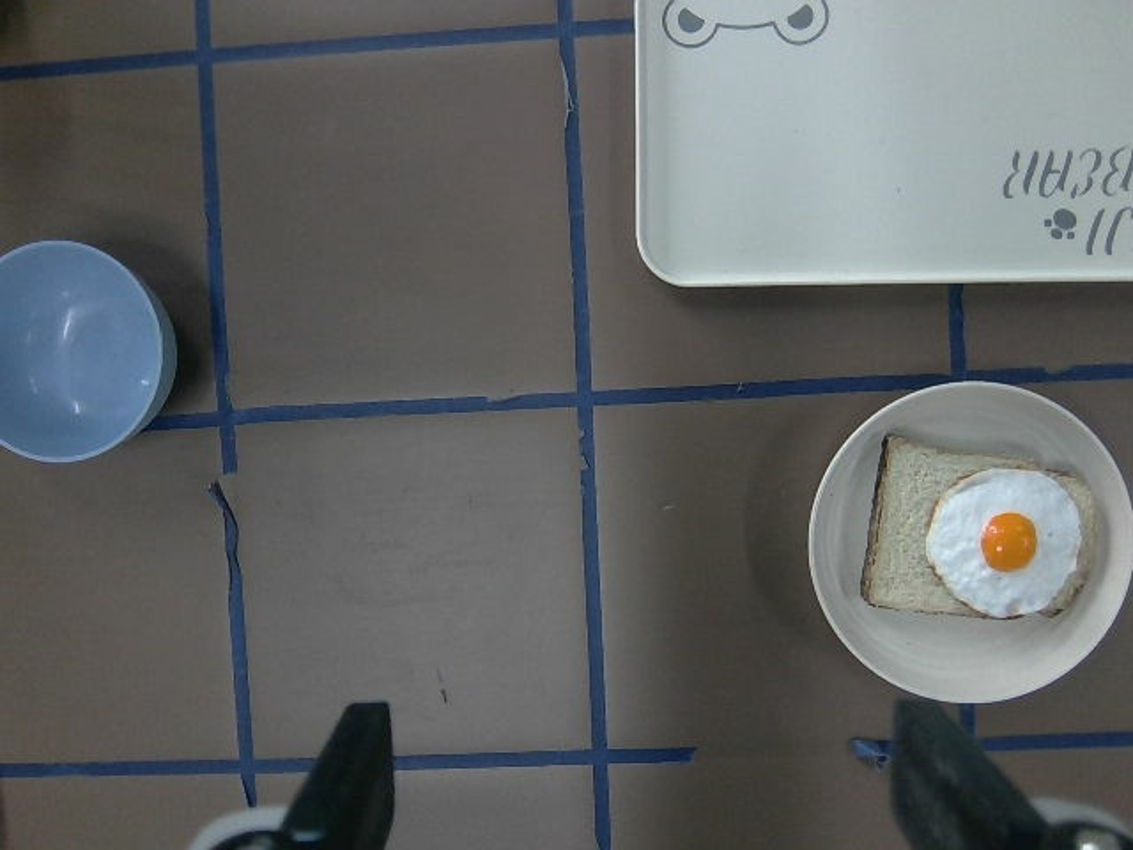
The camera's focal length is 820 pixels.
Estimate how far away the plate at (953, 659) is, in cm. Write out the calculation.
True size ~ 20.0 cm
Opposite edges: (971, 383), (971, 702)
Apparent size = 702 - 383 = 319 px
Depth = focal length * true size / apparent size = 820 * 20.0 / 319 = 51.4 cm
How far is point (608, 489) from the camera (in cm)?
54.0
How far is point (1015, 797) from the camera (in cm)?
11.3
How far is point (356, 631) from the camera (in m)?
0.55
